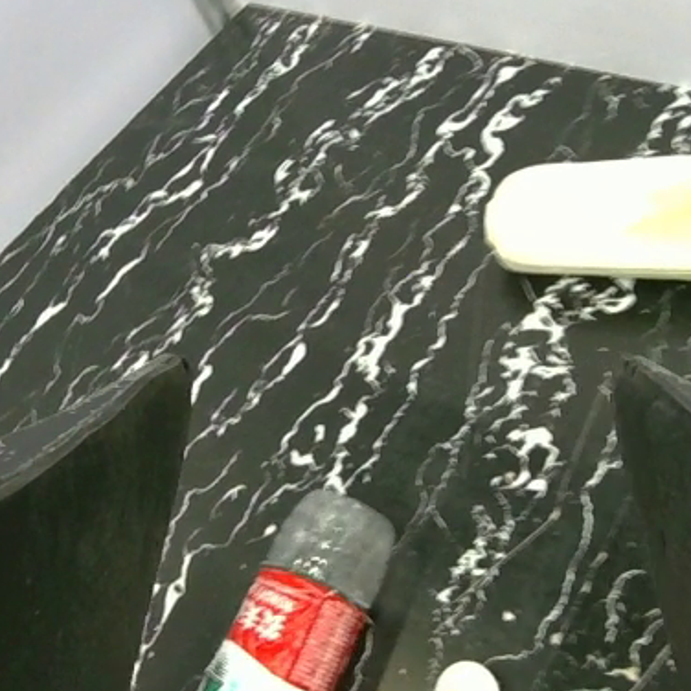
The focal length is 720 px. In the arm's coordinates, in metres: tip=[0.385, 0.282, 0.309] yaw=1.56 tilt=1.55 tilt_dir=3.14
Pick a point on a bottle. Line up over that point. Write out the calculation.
Bottle: at (278, 668)
Where the gripper would land: (559, 666)
Offset right in the picture ≈ -0.126 m
Offset up in the picture ≈ -0.005 m
Picture right, in the arm's axes = (cos(yaw), sin(yaw)) = (cos(1.56), sin(1.56)) = (0.011, 1.000)
Picture up, in the arm's axes = (-sin(yaw), cos(yaw)) = (-1.000, 0.011)
Move = offset right × picture right + offset up × picture up = -0.126 × (0.011, 1.000) + (-0.005) × (-1.000, 0.011) = (0.004, -0.126) m
Goal = tip + move = (0.385, 0.282) + (0.004, -0.126) = (0.389, 0.156) m
Length of the move = √(0.004² + (-0.126)²) = 0.126 m
Already lined up (within 0.02 m)? 0.126 ≥ 0.02, so no
